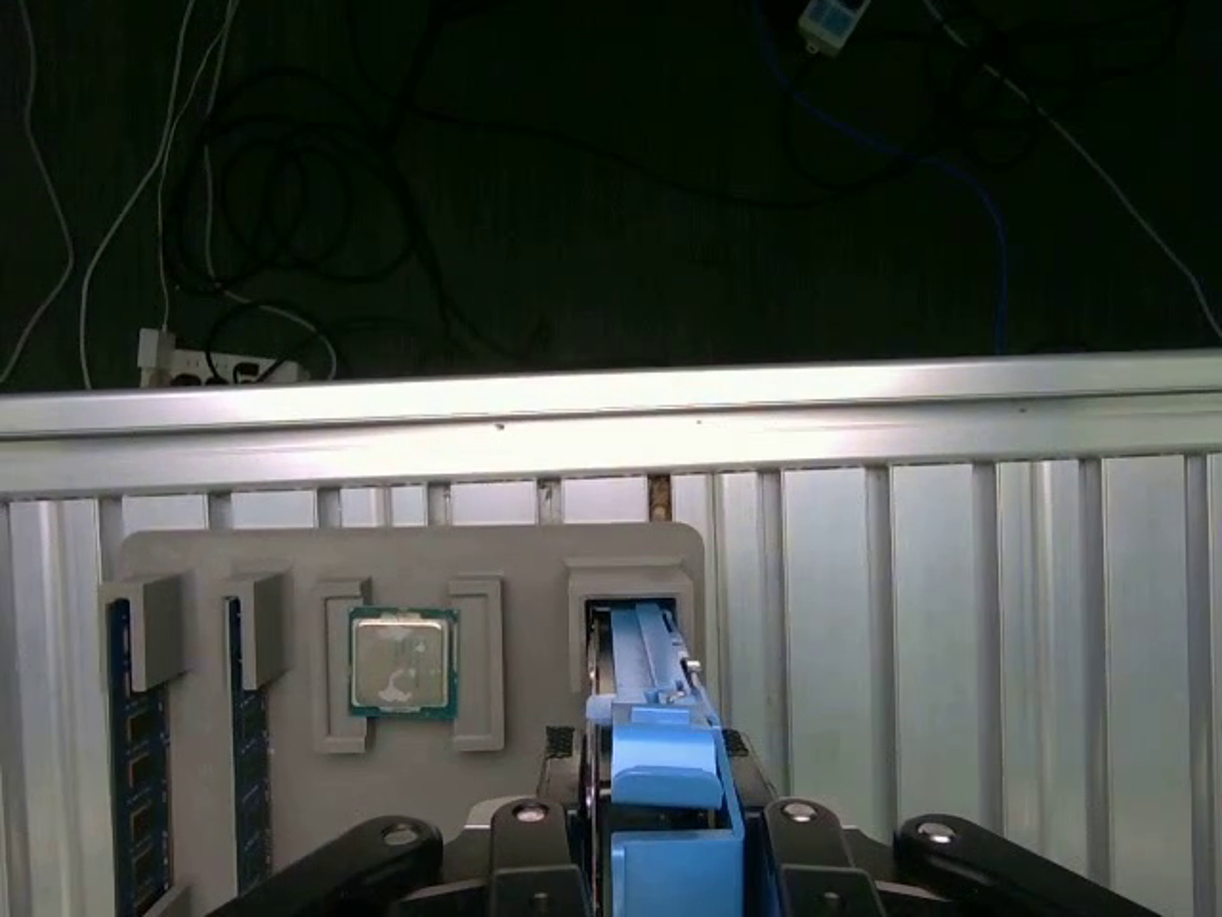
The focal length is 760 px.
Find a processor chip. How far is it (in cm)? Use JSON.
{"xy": [403, 661], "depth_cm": 25.3}
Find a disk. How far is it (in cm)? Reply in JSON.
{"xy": [644, 673], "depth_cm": 16.9}
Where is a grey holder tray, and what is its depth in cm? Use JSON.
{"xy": [518, 575], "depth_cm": 26.5}
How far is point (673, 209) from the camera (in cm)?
109.3
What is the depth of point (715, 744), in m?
0.130
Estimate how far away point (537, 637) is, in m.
0.265
